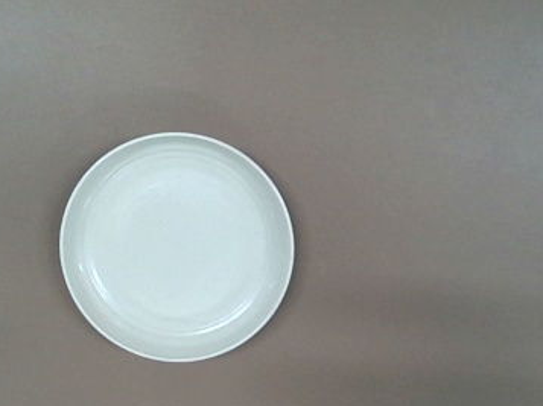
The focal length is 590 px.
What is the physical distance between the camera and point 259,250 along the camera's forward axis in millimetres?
516

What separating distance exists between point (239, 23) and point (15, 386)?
1.262 ft

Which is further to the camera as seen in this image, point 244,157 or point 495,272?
point 495,272

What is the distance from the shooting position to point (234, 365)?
534mm

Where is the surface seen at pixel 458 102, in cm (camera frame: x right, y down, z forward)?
(15.8, -8.4, 52.4)

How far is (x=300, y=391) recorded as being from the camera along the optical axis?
1.774ft

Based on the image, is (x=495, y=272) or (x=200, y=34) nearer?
(x=200, y=34)

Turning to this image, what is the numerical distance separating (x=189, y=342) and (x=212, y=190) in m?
0.14

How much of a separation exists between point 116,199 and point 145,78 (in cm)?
10.6

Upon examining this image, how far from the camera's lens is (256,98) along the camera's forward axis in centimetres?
51.2

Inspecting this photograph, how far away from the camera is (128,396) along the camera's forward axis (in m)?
0.53

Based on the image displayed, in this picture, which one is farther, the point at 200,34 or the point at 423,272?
the point at 423,272

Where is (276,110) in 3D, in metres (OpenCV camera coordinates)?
(0.003, -0.078, 0.514)

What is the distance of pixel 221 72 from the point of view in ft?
1.67

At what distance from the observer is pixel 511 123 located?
1.735 ft

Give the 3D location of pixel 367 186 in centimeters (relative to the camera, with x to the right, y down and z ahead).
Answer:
(8.3, -1.3, 52.6)

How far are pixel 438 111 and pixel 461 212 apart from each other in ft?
0.29

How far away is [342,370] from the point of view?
54.1 cm

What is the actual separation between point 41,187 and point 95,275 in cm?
9.0

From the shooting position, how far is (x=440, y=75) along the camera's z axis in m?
0.52

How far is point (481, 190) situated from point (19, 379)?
0.46 m
